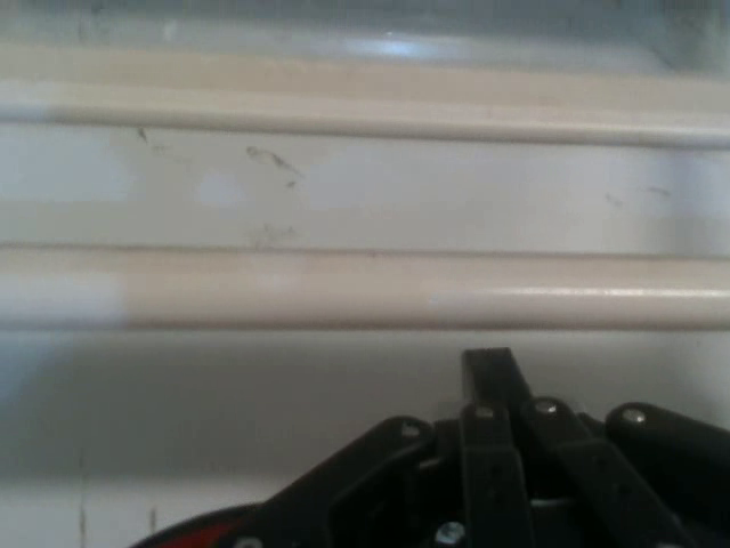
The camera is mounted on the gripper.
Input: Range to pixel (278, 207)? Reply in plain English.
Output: About 30.7 centimeters from the camera.
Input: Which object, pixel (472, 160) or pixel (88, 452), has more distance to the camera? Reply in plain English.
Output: Pixel (472, 160) is deeper.
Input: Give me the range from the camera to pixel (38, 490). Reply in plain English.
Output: 24.7 centimeters from the camera.
